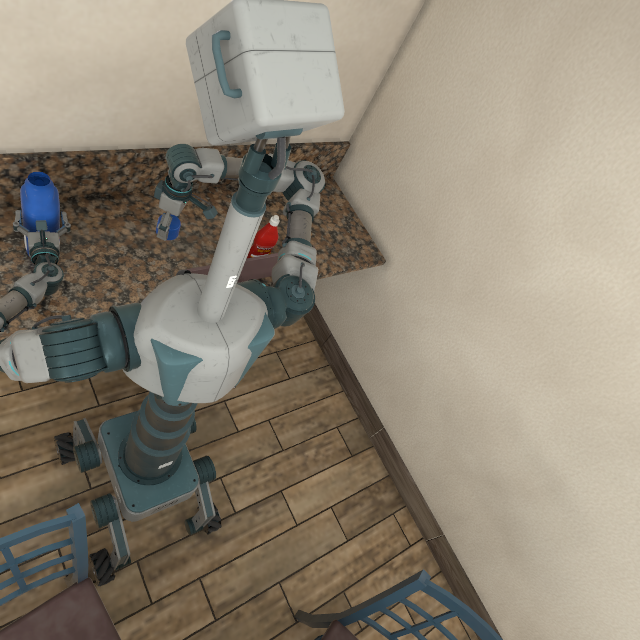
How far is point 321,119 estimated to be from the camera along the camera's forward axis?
62.5cm

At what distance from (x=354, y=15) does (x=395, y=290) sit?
99.0 centimetres

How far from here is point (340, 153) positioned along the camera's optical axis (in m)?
2.123

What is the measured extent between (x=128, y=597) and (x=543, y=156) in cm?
195.0

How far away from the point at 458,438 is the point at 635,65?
4.390 feet

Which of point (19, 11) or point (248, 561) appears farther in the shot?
point (248, 561)

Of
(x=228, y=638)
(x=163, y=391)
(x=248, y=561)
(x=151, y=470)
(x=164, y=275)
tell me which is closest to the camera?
(x=163, y=391)

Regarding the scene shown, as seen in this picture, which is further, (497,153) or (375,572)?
(375,572)

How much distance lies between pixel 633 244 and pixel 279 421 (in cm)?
155.6

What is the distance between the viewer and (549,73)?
1401 millimetres

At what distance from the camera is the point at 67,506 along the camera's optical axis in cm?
181.7

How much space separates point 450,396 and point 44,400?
1.576m

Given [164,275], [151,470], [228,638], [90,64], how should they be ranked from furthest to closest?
1. [228,638]
2. [164,275]
3. [151,470]
4. [90,64]

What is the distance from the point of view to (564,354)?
5.091 ft

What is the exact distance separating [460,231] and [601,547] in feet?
3.635

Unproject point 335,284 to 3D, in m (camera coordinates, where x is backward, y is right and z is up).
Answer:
(-2.411, 0.073, 0.168)

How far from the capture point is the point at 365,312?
227.7 centimetres

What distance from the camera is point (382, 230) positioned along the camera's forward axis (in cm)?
207.1

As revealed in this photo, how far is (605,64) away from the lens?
1285 millimetres

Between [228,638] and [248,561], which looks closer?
[228,638]

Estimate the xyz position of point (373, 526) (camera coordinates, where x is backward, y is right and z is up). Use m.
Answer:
(-2.229, 0.235, -0.905)

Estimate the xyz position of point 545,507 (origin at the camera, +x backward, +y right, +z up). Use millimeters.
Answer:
(-1733, 769, -639)

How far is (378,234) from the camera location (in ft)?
6.876
